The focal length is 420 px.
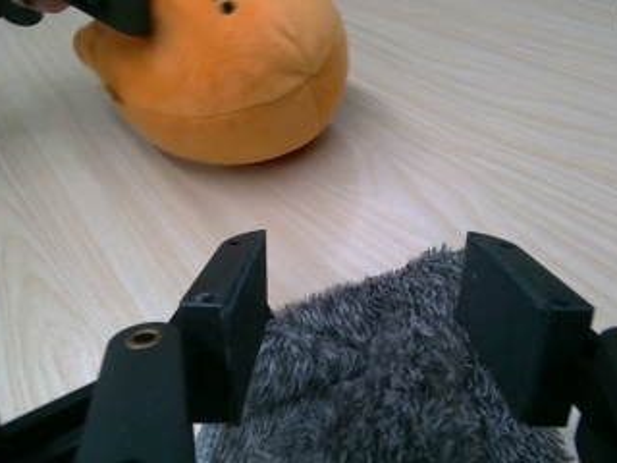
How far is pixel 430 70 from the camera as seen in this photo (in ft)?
0.981

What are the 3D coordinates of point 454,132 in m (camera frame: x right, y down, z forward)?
(0.088, -0.060, 0.250)

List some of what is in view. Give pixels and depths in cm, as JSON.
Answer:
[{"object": "cloth", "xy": [378, 386], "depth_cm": 11.3}]

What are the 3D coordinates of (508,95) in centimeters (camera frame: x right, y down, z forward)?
(13.0, -8.8, 26.7)

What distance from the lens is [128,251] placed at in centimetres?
22.2

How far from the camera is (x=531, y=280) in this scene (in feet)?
0.248

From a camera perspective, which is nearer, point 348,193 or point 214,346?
point 214,346

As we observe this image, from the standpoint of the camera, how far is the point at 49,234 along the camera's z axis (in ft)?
0.783

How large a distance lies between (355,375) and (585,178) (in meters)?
0.168

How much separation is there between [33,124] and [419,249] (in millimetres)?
306

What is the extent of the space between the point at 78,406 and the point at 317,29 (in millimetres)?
189

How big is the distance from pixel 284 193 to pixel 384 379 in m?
0.140

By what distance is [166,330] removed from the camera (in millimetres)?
69

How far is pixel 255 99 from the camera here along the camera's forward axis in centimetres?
20.3

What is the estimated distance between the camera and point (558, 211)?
0.653 feet

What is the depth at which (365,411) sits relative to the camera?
0.107m

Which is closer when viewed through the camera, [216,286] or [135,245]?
[216,286]

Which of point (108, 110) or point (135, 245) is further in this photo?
point (108, 110)
